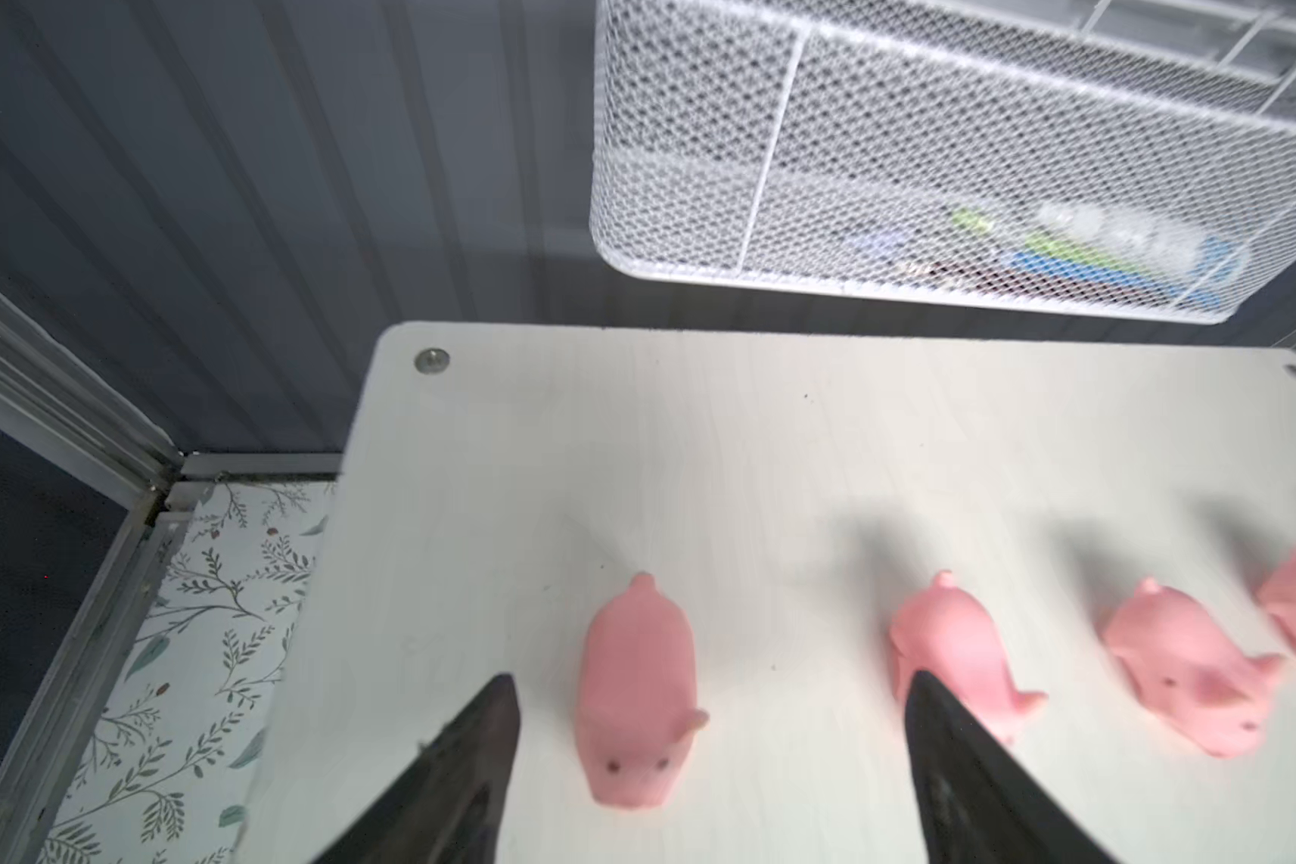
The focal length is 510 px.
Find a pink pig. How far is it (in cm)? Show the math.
Position in the image: (637, 717)
Opposite edges: (578, 684), (696, 697)
Size in the image = √((696 − 578)² + (697 − 684)²) = 119 px
Real size ≈ 2.9 cm
Depth = focal length × real size ÷ size in the image = 510 × 2.9 ÷ 119 = 12.4 cm
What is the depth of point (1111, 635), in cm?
17.8
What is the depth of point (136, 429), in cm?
46.4
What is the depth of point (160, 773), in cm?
36.8
